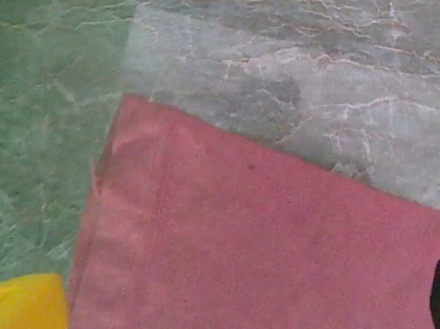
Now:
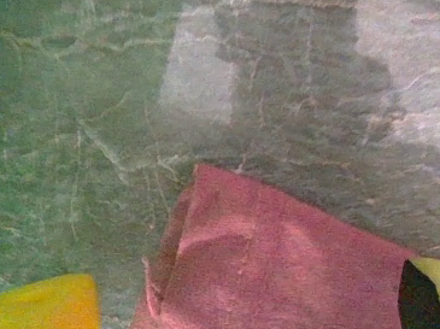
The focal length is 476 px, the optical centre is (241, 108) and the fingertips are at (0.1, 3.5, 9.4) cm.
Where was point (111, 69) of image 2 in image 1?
[69, 41]
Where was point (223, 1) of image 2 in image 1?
out of view
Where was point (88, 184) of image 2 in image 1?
[54, 116]
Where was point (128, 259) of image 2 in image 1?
[81, 164]
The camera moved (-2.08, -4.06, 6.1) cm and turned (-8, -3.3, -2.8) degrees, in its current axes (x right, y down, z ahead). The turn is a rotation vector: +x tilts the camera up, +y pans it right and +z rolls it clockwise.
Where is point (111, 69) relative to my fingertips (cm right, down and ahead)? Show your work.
Same point in image 1: (69, 41)
Lens distortion: small
Without the rotation = (69, 41) rotated by (8, 3.3, 2.8) degrees = (100, -35)
Shift in y = -35 - 69 = -104 px
Pixels from centre = -35 - 108 = -143 px
Depth = (focal length * move down - pixels from centre * move ahead) / shift = (476 * (-4.06) - (-143) * 6.1) / (-104) = (-1932.56 - (-872.3)) / (-104) = -1060.26 / (-104) = 10.2 cm
Right of the camera = (x - centre x) * depth / focal length = (111 - 241) * 10.2 / 476 = -2.8 cm
Down from the camera = (y - centre y) * depth / focal length = (69 - 108) * 10.2 / 476 = -0.8 cm
From the fingertips = (right, down, depth) - fingertips = (-2.8, -0.8, 10.2) - (0.1, 3.5, 9.4) = (-2.9, -4.3, 0.8) cm
Between the fingers? no
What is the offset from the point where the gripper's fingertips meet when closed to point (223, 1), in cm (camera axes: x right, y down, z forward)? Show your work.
Same point in image 1: out of view, so can't triangulate
Depth by eye ~ 9.8 cm
Right of the camera = (x - centre x) * depth / focal length = (223 - 241) * 9.8 / 476 = -0.4 cm
Down from the camera = (y - centre y) * depth / focal length = (1 - 108) * 9.8 / 476 = -2.2 cm
From the fingertips = (right, down, depth) - fingertips = (-0.4, -2.2, 9.8) - (0.1, 3.5, 9.4) = (-0.5, -5.7, 0.4) cm
Between the fingers? no
